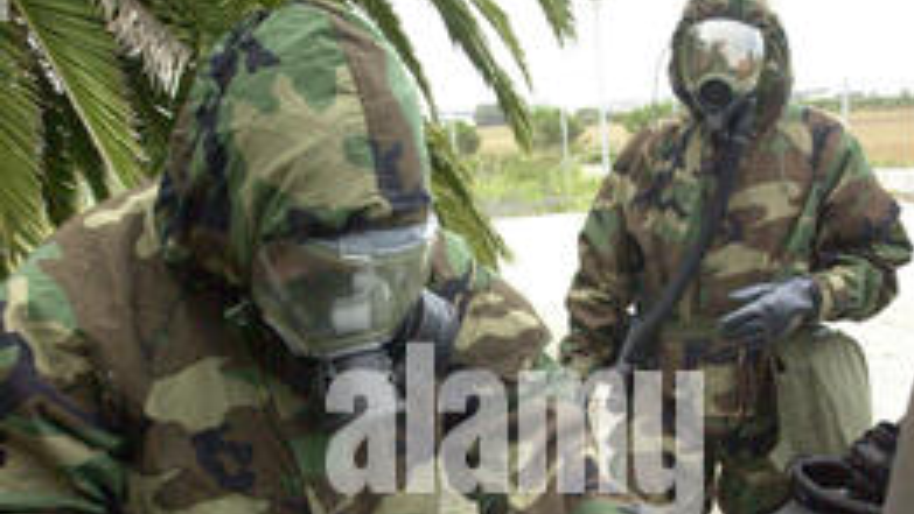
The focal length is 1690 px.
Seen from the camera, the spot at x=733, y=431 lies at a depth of 360.1 cm.
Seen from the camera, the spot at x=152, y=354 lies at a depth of 202.8 cm.
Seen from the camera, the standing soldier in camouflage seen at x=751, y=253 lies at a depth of 347.9 cm.
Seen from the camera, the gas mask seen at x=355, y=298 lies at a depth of 189.8 cm.
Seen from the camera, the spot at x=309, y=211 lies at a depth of 184.8 cm.
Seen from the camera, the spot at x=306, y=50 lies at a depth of 188.8 cm.
